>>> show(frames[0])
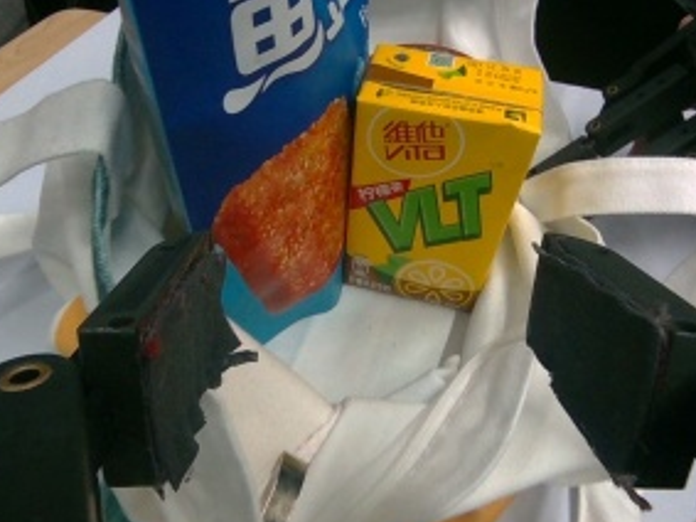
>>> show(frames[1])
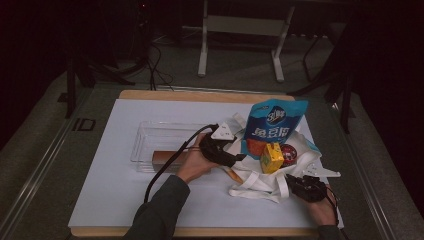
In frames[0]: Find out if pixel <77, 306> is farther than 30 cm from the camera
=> no
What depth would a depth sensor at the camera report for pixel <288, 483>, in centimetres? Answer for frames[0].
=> about 15.4 cm
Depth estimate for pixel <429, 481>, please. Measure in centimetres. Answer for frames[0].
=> about 14.2 cm
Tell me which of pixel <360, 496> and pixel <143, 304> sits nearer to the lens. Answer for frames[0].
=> pixel <143, 304>
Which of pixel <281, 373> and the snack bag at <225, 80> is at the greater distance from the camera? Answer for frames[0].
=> pixel <281, 373>
